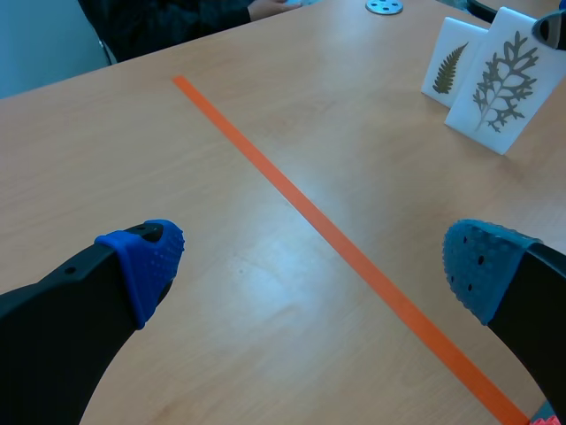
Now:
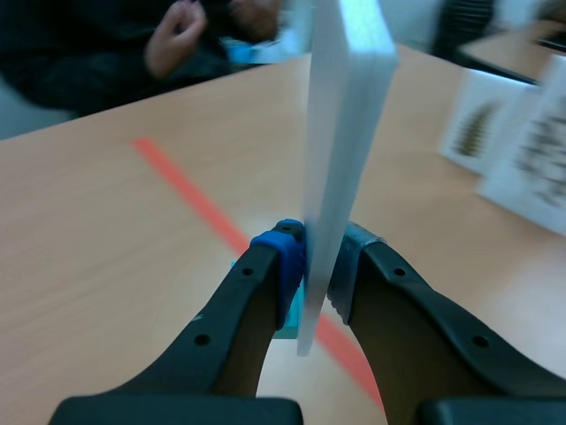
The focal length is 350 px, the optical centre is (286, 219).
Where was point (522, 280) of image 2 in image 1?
[460, 184]
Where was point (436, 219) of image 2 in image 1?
[405, 140]
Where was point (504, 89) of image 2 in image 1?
[472, 35]
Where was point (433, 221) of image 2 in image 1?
[402, 142]
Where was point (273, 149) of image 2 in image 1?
[283, 85]
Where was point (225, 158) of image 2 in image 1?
[244, 91]
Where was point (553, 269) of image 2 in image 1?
[487, 178]
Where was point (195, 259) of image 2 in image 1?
[221, 162]
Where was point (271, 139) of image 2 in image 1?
[281, 77]
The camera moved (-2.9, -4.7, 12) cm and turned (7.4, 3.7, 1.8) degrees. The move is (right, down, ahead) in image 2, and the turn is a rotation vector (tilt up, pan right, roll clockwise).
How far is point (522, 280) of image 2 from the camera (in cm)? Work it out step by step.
In image 1: (460, 184)
Lens distortion: small
Corrected for the turn = (460, 184) rotated by (-7.4, -3.7, -1.8) degrees = (431, 225)
Parallax in x = 431 − 522 = -91 px
Pixels from centre = 431 − 286 = 145 px
Depth = (focal length × move right − pixels from centre × move ahead) ÷ parallax = (350 × (-2.9) − 145 × 12) ÷ (-91) = (-1015 − 1740) ÷ (-91) = -2755 ÷ (-91) = 30.3 cm
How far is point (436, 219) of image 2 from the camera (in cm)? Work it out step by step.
In image 1: (405, 140)
Lens distortion: small
Corrected for the turn = (405, 140) rotated by (-7.4, -3.7, -1.8) degrees = (376, 184)
Parallax in x = 376 − 436 = -60 px
Pixels from centre = 376 − 286 = 90 px
Depth = (focal length × move right − pixels from centre × move ahead) ÷ parallax = (350 × (-2.9) − 90 × 12) ÷ (-60) = (-1015 − 1080) ÷ (-60) = -2095 ÷ (-60) = 34.9 cm
